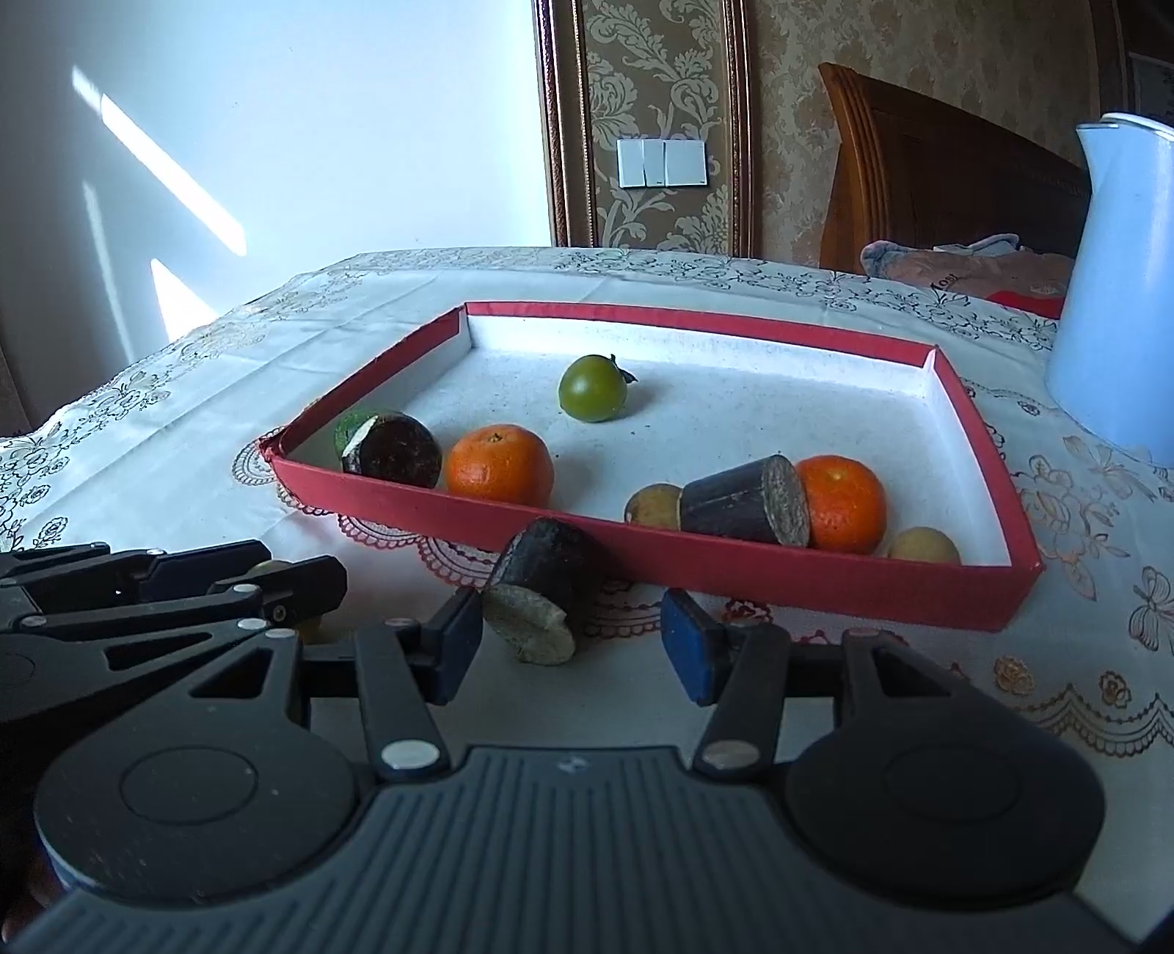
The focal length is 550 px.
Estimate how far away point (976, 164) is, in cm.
101.6
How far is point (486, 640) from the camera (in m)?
0.177
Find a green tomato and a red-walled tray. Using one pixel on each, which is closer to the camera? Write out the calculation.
Green tomato: at (593, 389), depth ≈ 27.2 cm
Red-walled tray: at (829, 376), depth ≈ 30.2 cm
Comparison: 27.2 < 30.2
Closer to the camera: green tomato
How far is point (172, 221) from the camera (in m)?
0.731
